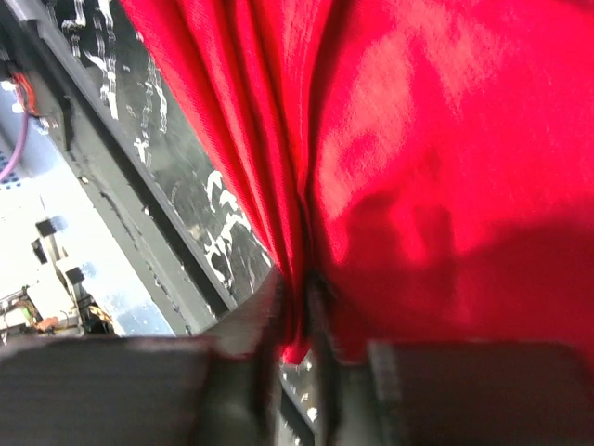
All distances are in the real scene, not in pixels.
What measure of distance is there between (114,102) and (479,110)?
8.64 inches

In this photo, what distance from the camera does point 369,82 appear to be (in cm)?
9.1

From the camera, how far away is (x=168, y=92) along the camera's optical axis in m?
0.171

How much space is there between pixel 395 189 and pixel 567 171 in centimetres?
3.8

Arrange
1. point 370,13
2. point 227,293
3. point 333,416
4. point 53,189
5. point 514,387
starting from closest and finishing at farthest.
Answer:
point 514,387, point 333,416, point 370,13, point 227,293, point 53,189

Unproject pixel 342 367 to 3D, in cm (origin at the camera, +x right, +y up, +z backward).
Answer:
(0.5, -1.7, -4.3)

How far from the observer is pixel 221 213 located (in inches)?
7.41

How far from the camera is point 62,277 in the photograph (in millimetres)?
780

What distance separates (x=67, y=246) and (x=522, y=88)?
0.765 meters

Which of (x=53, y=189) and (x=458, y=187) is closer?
(x=458, y=187)

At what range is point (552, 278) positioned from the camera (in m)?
0.082

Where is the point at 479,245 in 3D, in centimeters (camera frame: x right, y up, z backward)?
(4.5, -0.5, -9.1)

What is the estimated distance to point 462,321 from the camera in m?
0.103

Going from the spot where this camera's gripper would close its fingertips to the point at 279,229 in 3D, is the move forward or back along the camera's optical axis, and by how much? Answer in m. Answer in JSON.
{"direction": "back", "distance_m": 0.028}

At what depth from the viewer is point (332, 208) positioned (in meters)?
0.113

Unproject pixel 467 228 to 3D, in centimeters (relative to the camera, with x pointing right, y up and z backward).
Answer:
(4.2, 0.0, -9.1)

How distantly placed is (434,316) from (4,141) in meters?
0.735

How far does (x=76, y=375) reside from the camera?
32 mm

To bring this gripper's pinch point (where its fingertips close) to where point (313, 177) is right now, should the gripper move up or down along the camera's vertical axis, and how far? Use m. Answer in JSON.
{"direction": "up", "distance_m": 0.035}

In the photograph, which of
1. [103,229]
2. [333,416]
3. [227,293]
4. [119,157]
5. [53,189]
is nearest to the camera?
[333,416]

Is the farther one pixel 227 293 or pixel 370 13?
pixel 227 293

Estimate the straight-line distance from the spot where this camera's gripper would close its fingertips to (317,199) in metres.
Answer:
0.044

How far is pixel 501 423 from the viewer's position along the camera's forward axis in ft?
0.097

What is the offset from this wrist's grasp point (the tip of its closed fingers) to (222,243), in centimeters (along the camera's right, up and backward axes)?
(-4.2, 1.0, -5.4)

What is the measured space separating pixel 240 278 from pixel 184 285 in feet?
0.299

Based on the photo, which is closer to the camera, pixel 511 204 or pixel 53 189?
pixel 511 204
